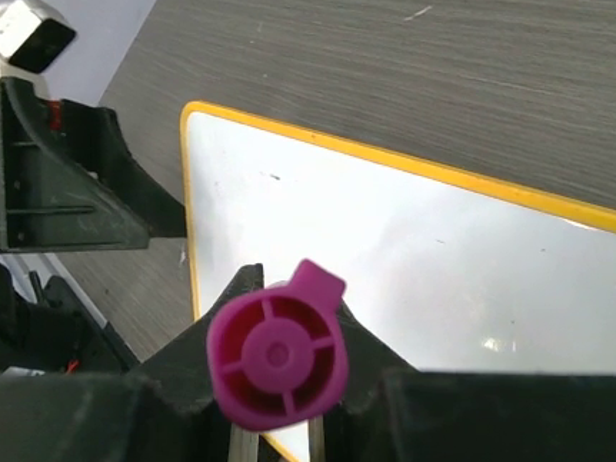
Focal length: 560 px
Q: I'd like to know the distance between the surface at (495,130) and the surface at (389,414).
A: 14.0 inches.
Q: Find which of the surface at (416,99) and the surface at (389,414) lies farther from the camera.
A: The surface at (416,99).
Q: distance camera the surface at (89,37)
A: 28.6 inches.
Q: Compared with the surface at (495,130), is the surface at (139,435) closer to the camera?
A: Yes.
